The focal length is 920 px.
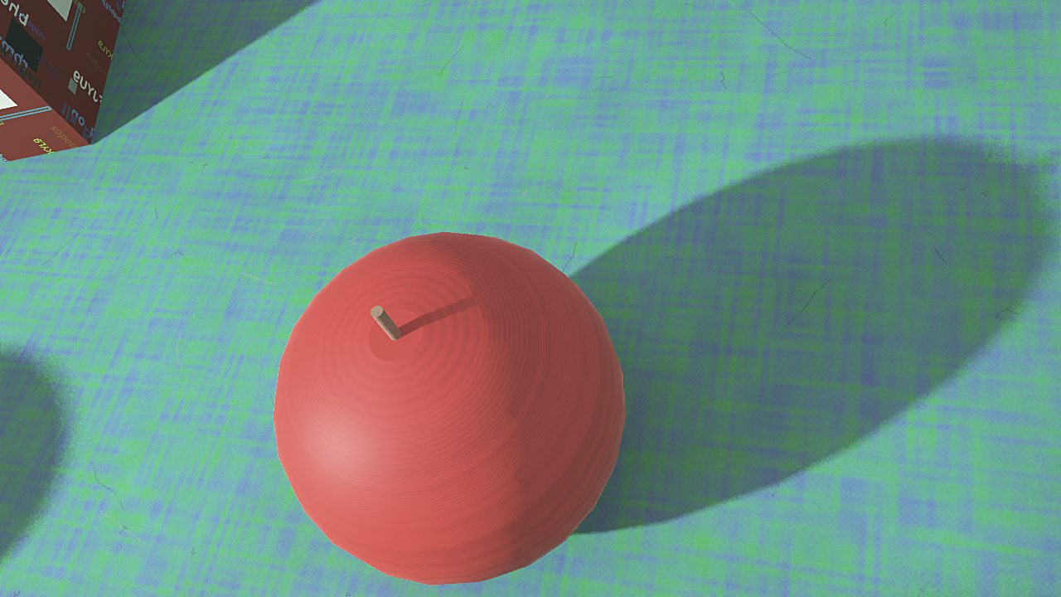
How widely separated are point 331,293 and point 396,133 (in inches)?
4.94

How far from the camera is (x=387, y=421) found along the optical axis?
0.179 m

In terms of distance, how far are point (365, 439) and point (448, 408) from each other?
18mm

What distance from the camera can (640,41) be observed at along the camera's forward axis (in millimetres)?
308

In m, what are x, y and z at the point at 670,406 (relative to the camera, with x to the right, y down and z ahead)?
(0.037, 0.029, 0.244)

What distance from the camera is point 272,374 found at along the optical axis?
10.98 inches

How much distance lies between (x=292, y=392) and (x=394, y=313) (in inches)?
1.12

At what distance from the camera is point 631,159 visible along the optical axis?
28.6 centimetres

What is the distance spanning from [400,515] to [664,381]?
9.3 centimetres

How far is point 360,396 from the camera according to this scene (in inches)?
7.17

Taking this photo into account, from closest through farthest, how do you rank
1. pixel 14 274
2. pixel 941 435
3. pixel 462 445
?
pixel 462 445, pixel 941 435, pixel 14 274

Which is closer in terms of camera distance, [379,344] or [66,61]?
[379,344]

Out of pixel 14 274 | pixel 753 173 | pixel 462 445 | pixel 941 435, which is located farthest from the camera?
pixel 14 274

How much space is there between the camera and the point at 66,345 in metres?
0.303

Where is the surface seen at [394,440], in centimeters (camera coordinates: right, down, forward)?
(-2.6, 2.8, 17.9)

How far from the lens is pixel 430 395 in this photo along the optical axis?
7.05 inches

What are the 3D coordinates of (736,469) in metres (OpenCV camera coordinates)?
(0.052, 0.043, 0.232)

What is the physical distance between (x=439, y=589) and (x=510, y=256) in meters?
0.092

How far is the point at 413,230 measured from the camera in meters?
0.292

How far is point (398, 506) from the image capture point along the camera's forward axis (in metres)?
0.181

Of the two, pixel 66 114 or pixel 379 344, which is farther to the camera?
pixel 66 114

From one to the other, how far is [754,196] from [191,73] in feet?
0.728
